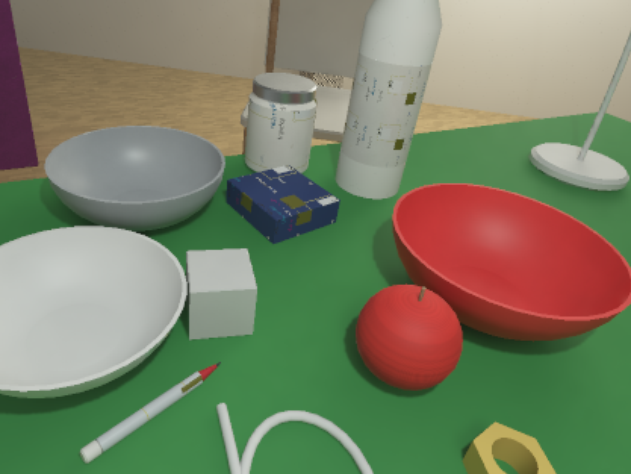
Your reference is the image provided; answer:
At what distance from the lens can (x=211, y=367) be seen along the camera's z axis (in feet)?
1.02

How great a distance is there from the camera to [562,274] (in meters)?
0.43

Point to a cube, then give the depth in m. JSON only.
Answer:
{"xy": [220, 293], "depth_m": 0.317}

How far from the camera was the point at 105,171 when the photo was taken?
18.66 inches

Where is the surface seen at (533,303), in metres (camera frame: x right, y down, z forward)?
(0.182, 0.055, 0.421)

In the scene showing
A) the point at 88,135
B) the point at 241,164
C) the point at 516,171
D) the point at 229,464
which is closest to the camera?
the point at 229,464

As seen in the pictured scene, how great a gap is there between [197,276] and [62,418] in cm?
11.4

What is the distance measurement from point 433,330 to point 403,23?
29.1 centimetres

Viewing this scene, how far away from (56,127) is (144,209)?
210.4 centimetres

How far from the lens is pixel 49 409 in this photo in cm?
27.6

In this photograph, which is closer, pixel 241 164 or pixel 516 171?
pixel 241 164

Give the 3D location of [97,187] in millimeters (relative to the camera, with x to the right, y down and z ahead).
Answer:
(-220, -50, 461)

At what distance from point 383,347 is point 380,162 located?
26.5 cm

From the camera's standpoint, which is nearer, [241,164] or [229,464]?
[229,464]

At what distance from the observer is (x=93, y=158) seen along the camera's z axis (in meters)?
0.47

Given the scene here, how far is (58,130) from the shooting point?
209.1 centimetres

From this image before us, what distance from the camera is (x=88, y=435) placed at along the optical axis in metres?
0.27

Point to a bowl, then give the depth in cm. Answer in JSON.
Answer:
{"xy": [510, 262], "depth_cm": 45.8}

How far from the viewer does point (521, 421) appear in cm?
32.6
